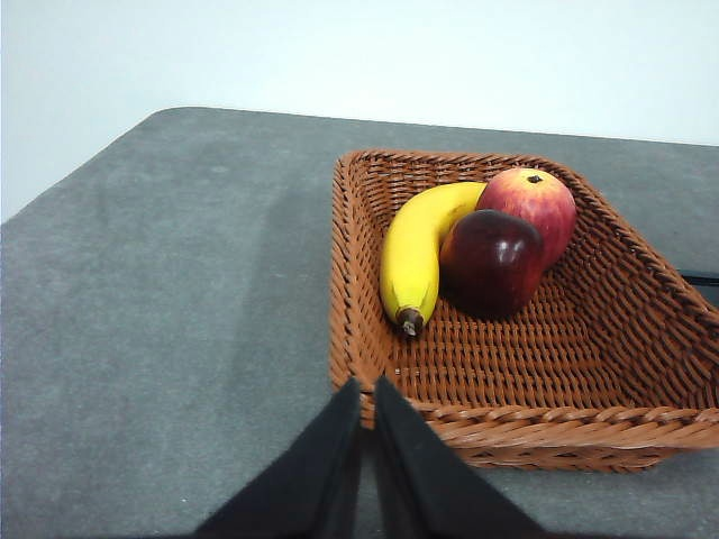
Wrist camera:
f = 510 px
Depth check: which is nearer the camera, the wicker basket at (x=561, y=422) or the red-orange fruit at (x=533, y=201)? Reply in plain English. The wicker basket, it seems.
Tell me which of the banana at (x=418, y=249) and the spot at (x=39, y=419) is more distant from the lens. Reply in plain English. The banana at (x=418, y=249) is further away.
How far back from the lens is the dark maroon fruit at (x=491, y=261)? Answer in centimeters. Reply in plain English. Maybe 30.1 cm.
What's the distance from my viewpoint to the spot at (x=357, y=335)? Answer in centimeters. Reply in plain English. Looks like 22.4 cm.
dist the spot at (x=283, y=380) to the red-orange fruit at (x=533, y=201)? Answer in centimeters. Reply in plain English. Around 19.6 cm.
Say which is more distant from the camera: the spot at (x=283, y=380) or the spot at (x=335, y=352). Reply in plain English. Probably the spot at (x=283, y=380).
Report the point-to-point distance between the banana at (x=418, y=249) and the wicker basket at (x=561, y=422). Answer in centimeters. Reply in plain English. Estimated: 14.8 cm.
